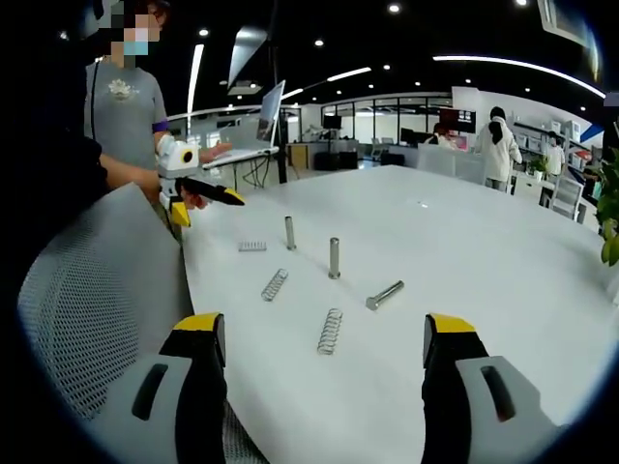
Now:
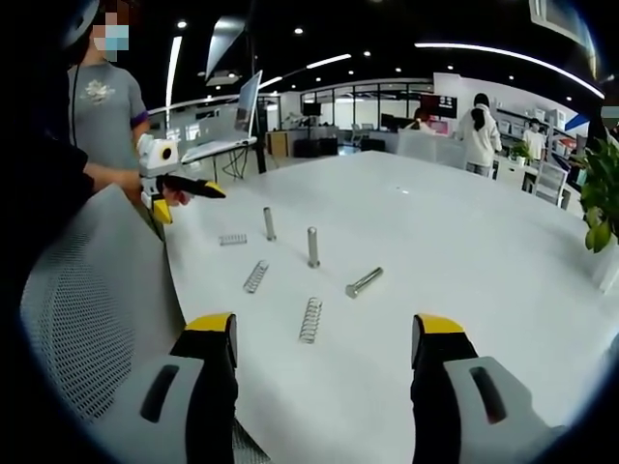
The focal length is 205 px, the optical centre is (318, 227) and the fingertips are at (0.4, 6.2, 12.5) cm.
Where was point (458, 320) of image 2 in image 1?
[470, 321]
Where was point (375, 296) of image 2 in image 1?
[395, 309]
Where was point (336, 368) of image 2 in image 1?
[353, 380]
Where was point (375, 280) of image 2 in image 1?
[396, 293]
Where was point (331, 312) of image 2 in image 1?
[351, 324]
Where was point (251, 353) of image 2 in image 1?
[268, 364]
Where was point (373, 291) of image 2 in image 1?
[393, 304]
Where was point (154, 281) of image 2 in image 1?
[168, 283]
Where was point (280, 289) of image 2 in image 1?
[300, 299]
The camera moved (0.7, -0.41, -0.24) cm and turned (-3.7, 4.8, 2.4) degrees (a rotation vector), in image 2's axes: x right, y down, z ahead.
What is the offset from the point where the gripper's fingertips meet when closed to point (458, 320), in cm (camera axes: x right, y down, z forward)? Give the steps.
Match in image 1: (470, 321)
Lens distortion: too large to triangulate
Depth ~ 17.4 cm
Right of the camera ~ 15.9 cm
Down from the camera ~ 10.6 cm
Offset = (right, down, depth) - fingertips = (15.9, 10.6, 17.4) - (0.4, 6.2, 12.5) = (15.5, 4.4, 4.9) cm
Between the fingers? no
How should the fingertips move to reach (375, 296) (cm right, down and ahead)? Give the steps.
Match in image 1: (395, 309)
Lens distortion: too large to triangulate
Depth ~ 22.5 cm
Right of the camera ~ 6.7 cm
Down from the camera ~ 8.2 cm
Offset = (right, down, depth) - fingertips = (6.7, 8.2, 22.5) - (0.4, 6.2, 12.5) = (6.3, 2.0, 10.0) cm
Between the fingers? no
